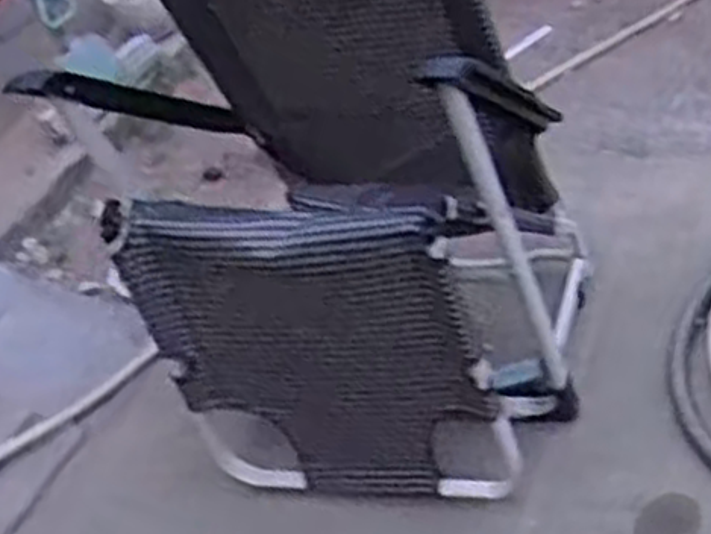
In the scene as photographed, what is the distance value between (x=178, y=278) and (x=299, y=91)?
1.615 feet

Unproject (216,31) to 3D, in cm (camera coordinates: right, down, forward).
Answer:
(-20.7, -37.6, 182.1)

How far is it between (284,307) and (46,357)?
866 mm

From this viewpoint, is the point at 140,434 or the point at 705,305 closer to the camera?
the point at 705,305

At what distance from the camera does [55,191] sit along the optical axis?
2.633m

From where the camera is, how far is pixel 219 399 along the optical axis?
166.0 centimetres

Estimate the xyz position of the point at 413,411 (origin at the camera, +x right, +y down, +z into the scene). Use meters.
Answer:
(0.087, 0.212, 1.577)

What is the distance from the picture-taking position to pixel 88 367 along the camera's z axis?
2.232m

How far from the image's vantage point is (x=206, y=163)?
2.612 metres

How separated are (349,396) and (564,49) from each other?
4.032ft

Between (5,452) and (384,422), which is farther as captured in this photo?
(5,452)

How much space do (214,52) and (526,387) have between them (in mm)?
764

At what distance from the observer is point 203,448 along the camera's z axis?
1.860 meters

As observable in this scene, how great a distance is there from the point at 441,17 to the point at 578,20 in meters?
0.949

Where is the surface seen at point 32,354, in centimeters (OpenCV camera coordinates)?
(-58.5, 16.8, 224.7)

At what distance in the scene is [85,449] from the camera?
2.035 m

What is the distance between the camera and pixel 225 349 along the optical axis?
1603 millimetres

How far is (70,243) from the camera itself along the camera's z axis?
253.5 centimetres

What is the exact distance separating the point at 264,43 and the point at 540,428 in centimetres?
76.6

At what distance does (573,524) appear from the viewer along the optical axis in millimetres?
1546
